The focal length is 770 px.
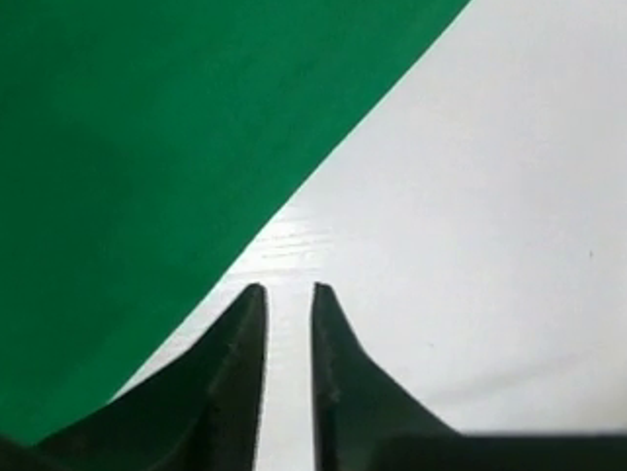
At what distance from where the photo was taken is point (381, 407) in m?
0.088

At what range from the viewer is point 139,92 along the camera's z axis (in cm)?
20.3

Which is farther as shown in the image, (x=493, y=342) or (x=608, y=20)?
(x=493, y=342)

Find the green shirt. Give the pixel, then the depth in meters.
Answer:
[84,28], 0.187 meters

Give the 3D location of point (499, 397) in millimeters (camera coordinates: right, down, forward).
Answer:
(100, 87, 415)

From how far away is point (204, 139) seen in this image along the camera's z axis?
0.730 ft

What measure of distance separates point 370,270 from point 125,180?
120 mm

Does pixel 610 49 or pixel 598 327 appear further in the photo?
pixel 598 327

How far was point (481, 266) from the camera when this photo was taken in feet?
1.156

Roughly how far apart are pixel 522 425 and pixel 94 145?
1.087ft

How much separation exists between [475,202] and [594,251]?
0.128m

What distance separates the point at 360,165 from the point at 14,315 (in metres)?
0.127

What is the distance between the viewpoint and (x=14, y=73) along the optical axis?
0.180 m

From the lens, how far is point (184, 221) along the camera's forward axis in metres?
0.230

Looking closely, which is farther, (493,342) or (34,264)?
(493,342)

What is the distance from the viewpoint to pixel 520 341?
40.4 centimetres

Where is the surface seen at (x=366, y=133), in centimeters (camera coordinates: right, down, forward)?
(1.9, -3.6, 27.0)

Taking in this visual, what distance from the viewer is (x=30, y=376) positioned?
0.708 feet
